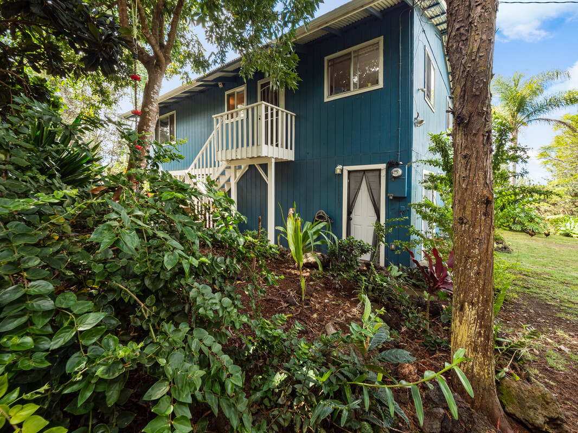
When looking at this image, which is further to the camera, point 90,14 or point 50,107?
point 90,14

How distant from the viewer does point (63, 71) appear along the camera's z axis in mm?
2646

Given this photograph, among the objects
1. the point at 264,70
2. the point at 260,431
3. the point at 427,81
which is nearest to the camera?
the point at 260,431

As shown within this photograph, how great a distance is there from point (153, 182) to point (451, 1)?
1977 mm

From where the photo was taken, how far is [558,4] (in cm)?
367

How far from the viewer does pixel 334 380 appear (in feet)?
3.77

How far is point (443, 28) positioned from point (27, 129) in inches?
336

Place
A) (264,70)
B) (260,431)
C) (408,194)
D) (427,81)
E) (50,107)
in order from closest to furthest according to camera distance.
1. (260,431)
2. (50,107)
3. (264,70)
4. (408,194)
5. (427,81)

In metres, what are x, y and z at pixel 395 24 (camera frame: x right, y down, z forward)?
(2.07, -3.76, 4.73)

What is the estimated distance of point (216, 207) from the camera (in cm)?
116

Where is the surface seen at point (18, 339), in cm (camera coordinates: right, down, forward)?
(-54, 25, 48)

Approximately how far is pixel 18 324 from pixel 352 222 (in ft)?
17.7

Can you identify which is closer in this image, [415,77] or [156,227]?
[156,227]

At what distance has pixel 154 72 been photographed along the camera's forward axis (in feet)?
10.0

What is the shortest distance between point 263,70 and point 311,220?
3371mm

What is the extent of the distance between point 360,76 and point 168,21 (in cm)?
381

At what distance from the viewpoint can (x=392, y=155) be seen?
4840 mm

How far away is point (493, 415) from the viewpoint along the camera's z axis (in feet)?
4.53

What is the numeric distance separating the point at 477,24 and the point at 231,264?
189cm

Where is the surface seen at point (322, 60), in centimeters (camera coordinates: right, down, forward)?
(80, -368, 571)

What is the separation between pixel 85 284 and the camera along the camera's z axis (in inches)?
29.8

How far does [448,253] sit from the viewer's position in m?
3.39

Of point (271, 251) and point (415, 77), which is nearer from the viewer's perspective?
point (271, 251)
